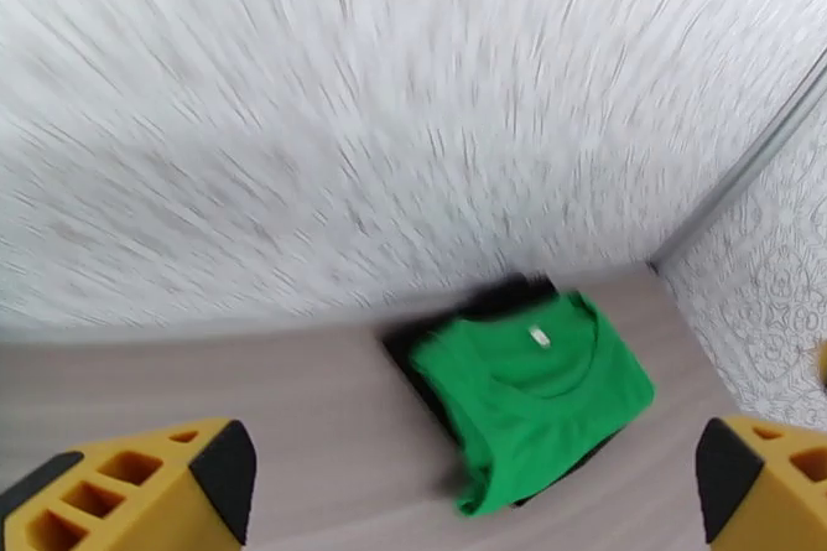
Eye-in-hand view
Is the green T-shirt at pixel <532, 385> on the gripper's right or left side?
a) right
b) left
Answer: a) right
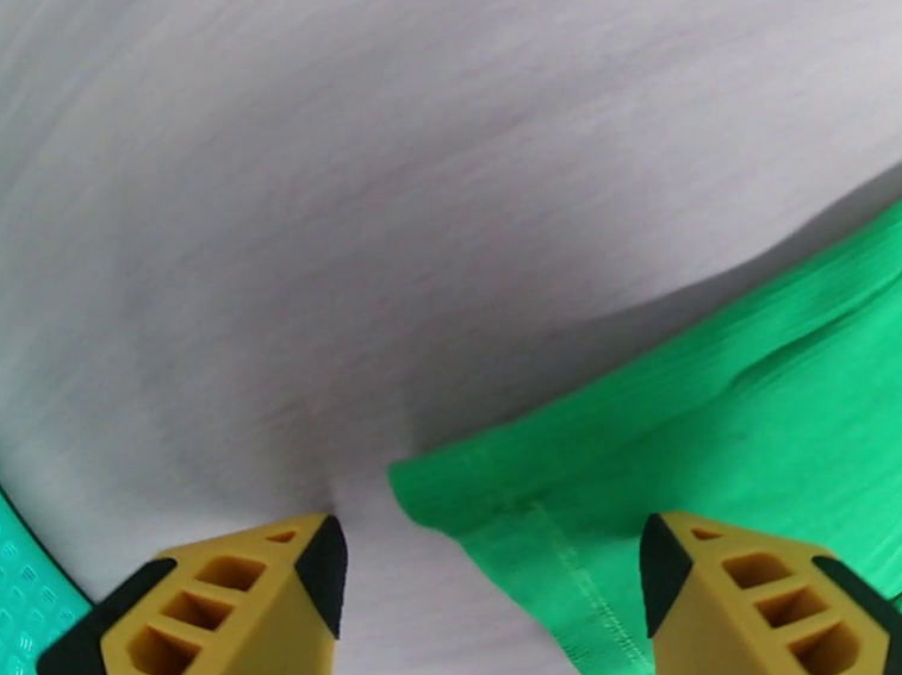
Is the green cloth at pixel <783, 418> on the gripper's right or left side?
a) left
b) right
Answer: b) right
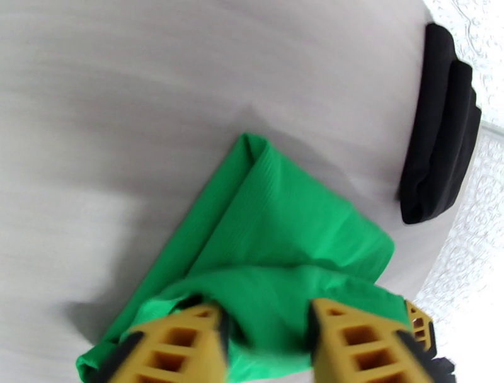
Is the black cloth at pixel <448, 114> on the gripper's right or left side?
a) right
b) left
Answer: a) right
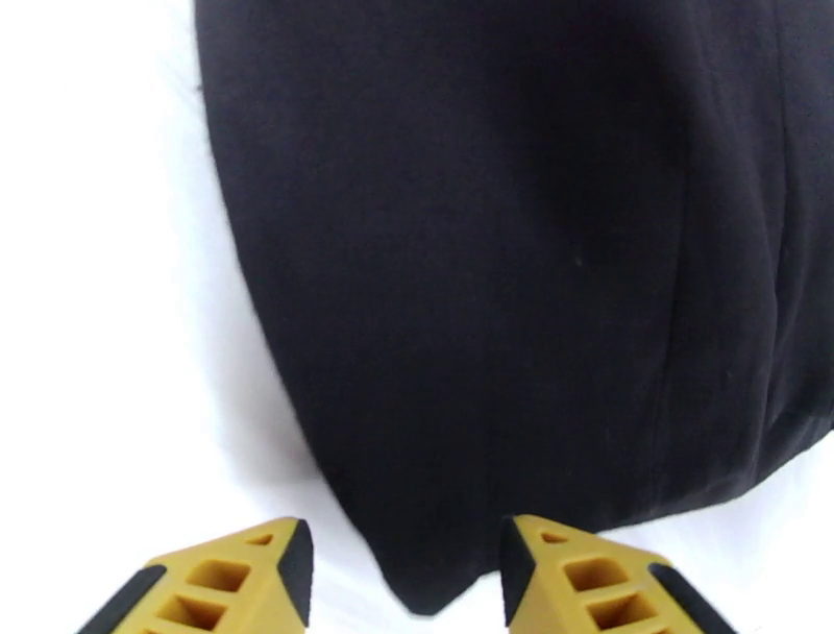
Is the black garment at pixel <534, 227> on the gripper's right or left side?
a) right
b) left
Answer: a) right
